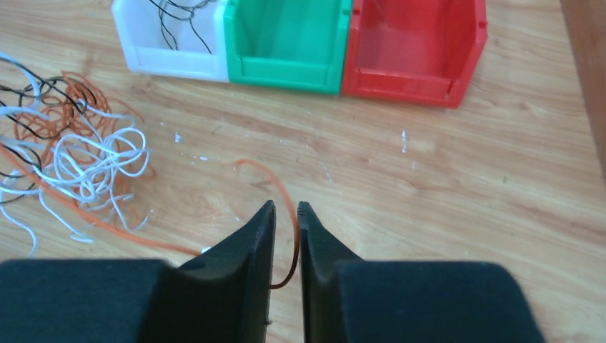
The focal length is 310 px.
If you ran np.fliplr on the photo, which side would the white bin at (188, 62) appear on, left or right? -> right
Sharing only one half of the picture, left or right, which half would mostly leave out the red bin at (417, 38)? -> left
